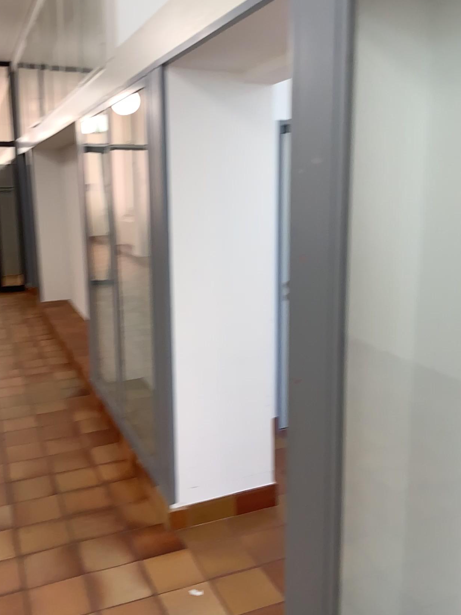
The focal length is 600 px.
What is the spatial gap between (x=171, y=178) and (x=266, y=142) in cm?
49

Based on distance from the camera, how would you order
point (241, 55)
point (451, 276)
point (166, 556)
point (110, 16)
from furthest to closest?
point (110, 16)
point (166, 556)
point (241, 55)
point (451, 276)

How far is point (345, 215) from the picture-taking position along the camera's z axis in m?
1.54

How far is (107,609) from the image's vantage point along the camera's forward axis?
93.1 inches

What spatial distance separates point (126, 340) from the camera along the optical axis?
12.7 feet

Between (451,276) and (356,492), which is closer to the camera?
(451,276)

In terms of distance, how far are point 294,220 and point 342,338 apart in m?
0.35

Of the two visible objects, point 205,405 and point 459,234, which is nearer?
point 459,234

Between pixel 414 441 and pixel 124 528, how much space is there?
1681 mm

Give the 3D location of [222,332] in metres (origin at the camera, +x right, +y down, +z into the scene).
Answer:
(-0.04, 0.12, 2.88)

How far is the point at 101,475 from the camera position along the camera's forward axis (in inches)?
137

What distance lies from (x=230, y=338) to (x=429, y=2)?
1.72 meters

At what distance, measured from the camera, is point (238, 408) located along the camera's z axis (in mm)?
3001

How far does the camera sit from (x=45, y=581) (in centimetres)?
254

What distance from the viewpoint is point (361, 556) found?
1.86 m

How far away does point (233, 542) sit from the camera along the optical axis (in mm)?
2825

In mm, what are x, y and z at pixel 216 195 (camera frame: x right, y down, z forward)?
(-65, -518, 2738)

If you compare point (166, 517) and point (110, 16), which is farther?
point (110, 16)

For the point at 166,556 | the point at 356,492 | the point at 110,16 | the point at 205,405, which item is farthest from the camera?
the point at 110,16

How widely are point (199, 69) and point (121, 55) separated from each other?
69 cm

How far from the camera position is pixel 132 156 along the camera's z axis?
419 centimetres

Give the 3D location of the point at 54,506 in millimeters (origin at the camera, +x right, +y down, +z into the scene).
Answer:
(-920, 1035, 3129)

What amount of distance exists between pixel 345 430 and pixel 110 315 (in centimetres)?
288
